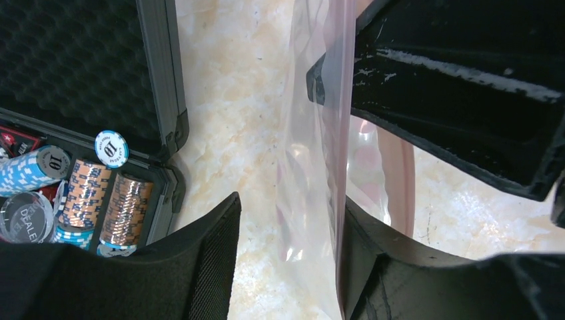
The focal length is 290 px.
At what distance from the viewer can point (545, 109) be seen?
0.189ft

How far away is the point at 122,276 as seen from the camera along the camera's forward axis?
0.048 m

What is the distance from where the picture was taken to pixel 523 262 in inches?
1.42

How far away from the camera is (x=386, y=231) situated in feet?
0.319

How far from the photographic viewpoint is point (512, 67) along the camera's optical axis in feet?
0.202

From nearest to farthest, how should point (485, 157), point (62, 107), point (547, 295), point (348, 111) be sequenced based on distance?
point (547, 295) → point (485, 157) → point (348, 111) → point (62, 107)

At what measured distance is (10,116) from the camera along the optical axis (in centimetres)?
32.8

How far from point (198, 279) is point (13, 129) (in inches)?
14.48

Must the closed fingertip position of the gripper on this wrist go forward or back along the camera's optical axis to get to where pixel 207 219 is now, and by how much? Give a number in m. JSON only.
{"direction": "back", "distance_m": 0.042}

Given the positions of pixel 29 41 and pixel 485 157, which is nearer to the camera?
pixel 485 157

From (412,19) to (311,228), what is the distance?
276 mm

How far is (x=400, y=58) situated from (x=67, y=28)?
0.306m

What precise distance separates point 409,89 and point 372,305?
6.4 centimetres

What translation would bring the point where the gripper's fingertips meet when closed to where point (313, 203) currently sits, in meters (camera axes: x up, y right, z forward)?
(-0.029, 0.030, 0.176)

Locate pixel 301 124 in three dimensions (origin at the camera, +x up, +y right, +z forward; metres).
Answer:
(0.041, 0.016, 0.330)

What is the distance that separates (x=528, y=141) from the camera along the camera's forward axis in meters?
0.063

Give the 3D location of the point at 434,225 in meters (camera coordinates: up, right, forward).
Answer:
(-0.069, 0.156, 0.304)

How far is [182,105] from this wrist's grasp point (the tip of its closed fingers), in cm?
18.4

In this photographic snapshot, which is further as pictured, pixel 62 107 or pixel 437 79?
pixel 62 107

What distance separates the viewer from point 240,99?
342 mm

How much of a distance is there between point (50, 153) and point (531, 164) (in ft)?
1.296

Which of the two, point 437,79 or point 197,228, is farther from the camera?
point 197,228

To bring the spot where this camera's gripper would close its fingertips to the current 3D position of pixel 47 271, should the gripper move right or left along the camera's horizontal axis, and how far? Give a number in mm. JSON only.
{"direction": "left", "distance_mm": 31}

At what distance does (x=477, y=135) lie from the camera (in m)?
0.073

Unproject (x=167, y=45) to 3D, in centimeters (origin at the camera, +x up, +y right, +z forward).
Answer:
(9.5, -9.8, 23.5)

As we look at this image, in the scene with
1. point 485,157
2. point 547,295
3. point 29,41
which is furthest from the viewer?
point 29,41

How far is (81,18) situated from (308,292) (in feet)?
1.142
